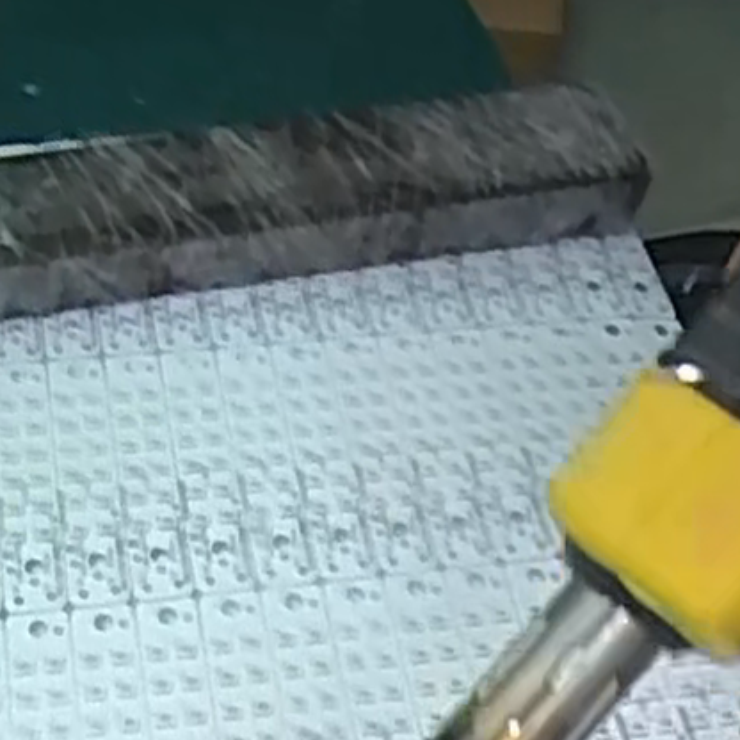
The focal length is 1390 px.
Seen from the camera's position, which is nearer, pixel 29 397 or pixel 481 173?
pixel 29 397

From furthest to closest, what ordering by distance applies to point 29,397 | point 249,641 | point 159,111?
point 159,111
point 29,397
point 249,641

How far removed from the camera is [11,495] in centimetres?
27.0

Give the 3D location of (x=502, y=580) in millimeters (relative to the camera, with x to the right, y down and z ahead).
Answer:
(26, 41, 274)

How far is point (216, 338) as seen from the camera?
0.996ft

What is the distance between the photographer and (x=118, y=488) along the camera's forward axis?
27.5 centimetres

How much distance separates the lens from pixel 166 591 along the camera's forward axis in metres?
0.26

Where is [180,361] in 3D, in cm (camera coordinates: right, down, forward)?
(-4.1, -0.2, 29.7)

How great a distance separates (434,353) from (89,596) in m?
0.10

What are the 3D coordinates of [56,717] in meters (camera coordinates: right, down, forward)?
(-0.056, 0.062, 0.242)

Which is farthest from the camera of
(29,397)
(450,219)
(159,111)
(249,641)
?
(159,111)

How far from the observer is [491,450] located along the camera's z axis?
0.963 feet

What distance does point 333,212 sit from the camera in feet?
1.00

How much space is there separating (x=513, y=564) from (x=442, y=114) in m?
0.11

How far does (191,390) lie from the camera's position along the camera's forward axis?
0.960 ft

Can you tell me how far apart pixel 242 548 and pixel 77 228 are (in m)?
0.08

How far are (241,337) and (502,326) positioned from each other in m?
0.06

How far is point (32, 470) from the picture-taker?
0.901ft

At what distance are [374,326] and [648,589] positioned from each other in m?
0.16

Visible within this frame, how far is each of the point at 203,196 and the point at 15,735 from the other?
0.404 feet

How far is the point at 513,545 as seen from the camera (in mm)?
279

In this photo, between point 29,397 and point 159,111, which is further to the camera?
point 159,111

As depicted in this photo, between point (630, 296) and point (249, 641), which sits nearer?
point (249, 641)
